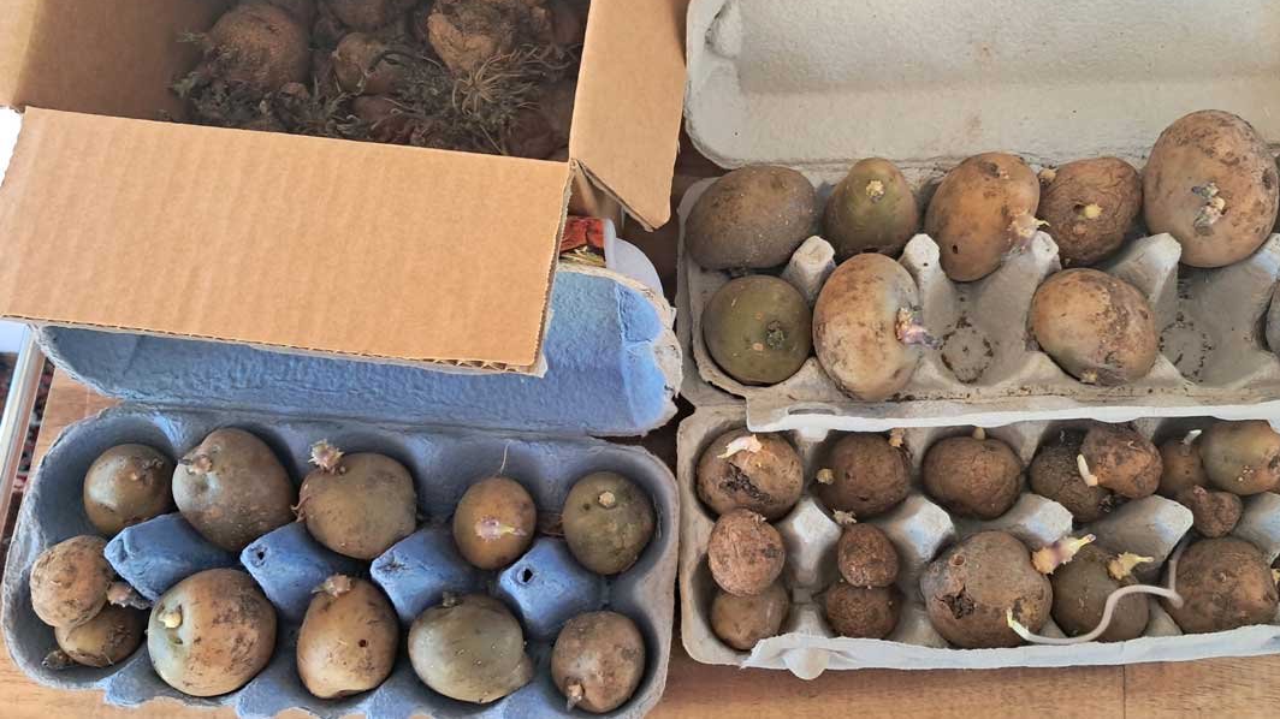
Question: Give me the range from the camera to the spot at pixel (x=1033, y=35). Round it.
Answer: 0.53 m

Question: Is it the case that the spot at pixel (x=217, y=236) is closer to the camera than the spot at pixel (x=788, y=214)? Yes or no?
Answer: yes

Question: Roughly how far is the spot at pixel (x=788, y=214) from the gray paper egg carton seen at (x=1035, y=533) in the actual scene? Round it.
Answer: 0.17 m

